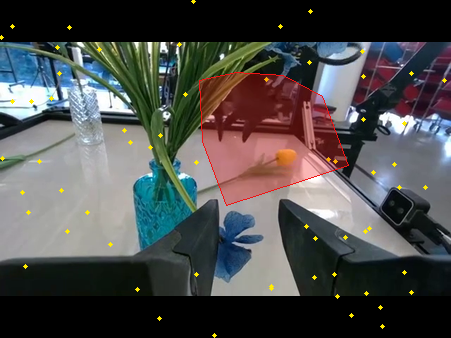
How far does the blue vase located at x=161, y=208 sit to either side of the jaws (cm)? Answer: Maybe 7.5 cm left.
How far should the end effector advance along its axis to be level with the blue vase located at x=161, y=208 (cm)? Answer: 10.1 cm or so.
